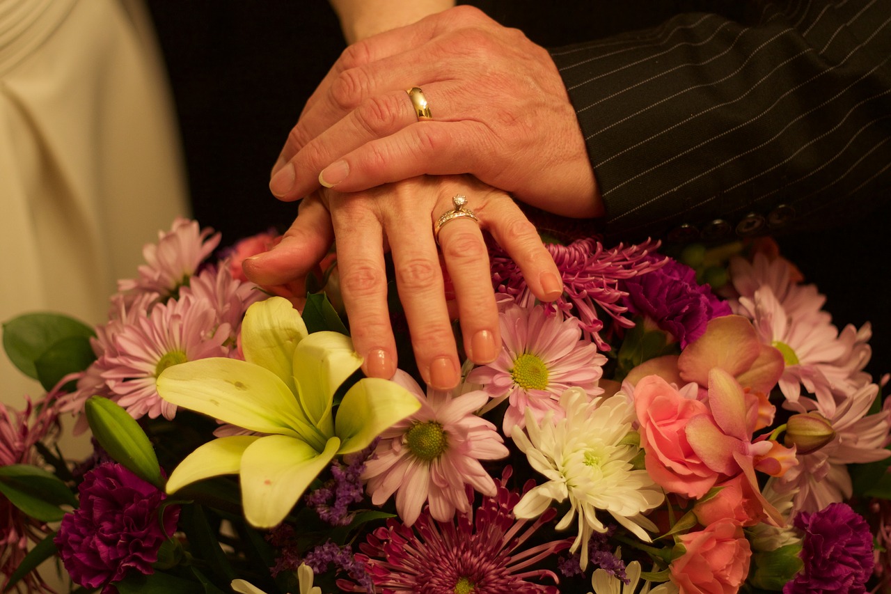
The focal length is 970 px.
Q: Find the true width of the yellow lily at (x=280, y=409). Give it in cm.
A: 9.9 cm
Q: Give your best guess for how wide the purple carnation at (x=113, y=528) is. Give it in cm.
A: 5.2 cm
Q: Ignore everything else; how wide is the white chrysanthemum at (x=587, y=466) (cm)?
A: 6.9 cm
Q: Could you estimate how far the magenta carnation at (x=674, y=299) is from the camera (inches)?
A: 17.9 in
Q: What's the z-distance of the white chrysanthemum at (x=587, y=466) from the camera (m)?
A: 0.399 m
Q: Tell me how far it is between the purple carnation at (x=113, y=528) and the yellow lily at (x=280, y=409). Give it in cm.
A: 8.7 cm
